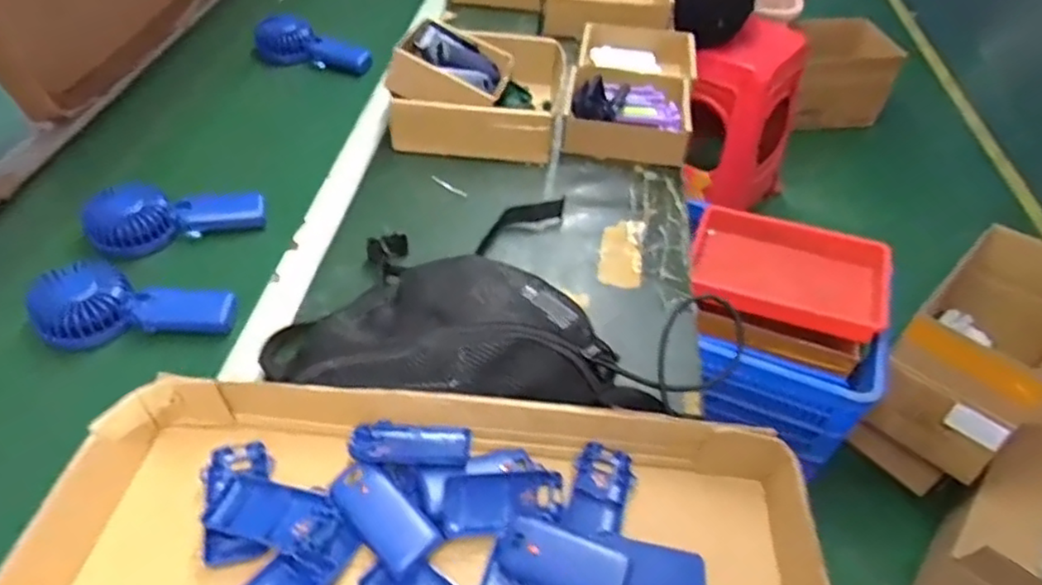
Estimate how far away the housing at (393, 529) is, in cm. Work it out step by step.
Edge pixels: (344, 470), (425, 563)
Actual size ≈ 9.0 cm
Size in the image = √((425 − 344)² + (563 − 470)²) = 123 px
Focal length ≈ 660 px
Depth = focal length × actual size ÷ size in the image = 660 × 9.0 ÷ 123 = 48.3 cm
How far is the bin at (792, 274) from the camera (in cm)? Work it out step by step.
Edge pixels: (692, 252), (890, 297)
Actual size ≈ 40.2 cm
Size in the image = √((890 − 692)² + (297 − 252)²) = 203 px
Depth = focal length × actual size ÷ size in the image = 660 × 40.2 ÷ 203 = 130.7 cm
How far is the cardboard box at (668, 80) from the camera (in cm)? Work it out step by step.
Edge pixels: (643, 27), (627, 161)
Actual size ≈ 18.8 cm
Size in the image = √((643 − 627)² + (161 − 27)²) = 135 px
Depth = focal length × actual size ÷ size in the image = 660 × 18.8 ÷ 135 = 91.9 cm
